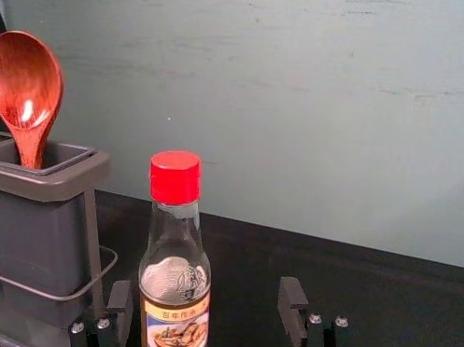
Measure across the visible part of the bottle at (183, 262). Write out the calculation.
Physical size ≈ 4.2 cm
Edges: (140, 264), (208, 261)
Size in pixels = sqrt((208 - 140)^2 + (264 - 261)^2) = 68 px
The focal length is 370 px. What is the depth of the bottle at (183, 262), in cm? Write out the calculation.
Depth = focal length * physical size / size in pixels = 370 * 4.2 / 68 = 22.9 cm
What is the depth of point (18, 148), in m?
0.26
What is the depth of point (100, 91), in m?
0.86
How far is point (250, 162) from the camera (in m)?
0.78
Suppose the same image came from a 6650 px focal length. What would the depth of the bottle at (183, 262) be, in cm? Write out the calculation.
Depth = focal length * physical size / size in pixels = 6650 * 4.2 / 68 = 410.7 cm
